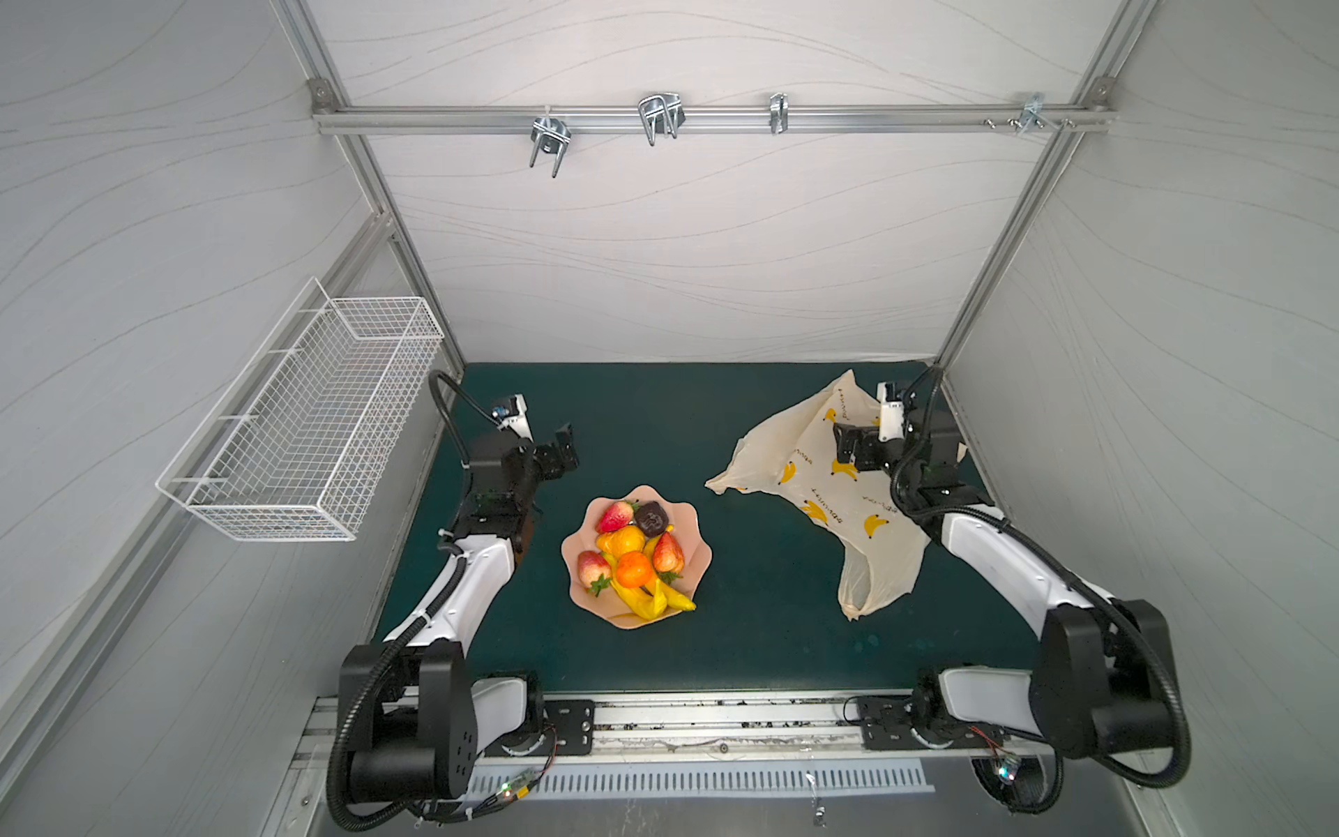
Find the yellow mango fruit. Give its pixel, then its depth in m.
(629, 539), 0.880 m
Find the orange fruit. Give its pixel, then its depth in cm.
(633, 569), 83.0 cm
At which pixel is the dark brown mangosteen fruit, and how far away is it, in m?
(652, 518), 0.896 m
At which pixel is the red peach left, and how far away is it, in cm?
(594, 570), 84.4 cm
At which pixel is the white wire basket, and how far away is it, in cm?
(300, 446), 69.7 cm
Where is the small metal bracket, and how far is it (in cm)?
(779, 118), 80.4 cm
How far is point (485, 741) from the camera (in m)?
0.55
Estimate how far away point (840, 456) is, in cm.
82.4
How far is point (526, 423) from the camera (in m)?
0.77
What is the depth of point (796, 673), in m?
0.81
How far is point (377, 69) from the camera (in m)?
0.80
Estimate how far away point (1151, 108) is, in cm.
73.0
